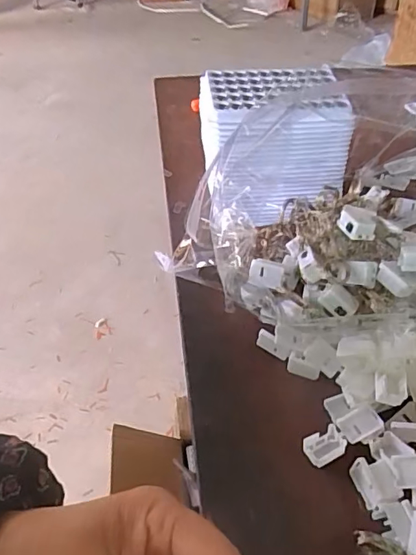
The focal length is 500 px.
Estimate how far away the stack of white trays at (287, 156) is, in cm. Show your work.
Opposite edges: (267, 69), (267, 225)
Physical span ≈ 15.0 cm
Span in the image = 225 − 69 = 156 px
Distance = focal length × physical span / span in the image = 500 × 15.0 / 156 = 48.1 cm
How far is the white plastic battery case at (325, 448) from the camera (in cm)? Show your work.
Opposite edges: (307, 457), (342, 435)
Physical span ≈ 2.8 cm
Span in the image = √((342 − 307)² + (457 − 435)²) = 41 px
Distance = focal length × physical span / span in the image = 500 × 2.8 / 41 = 34.1 cm
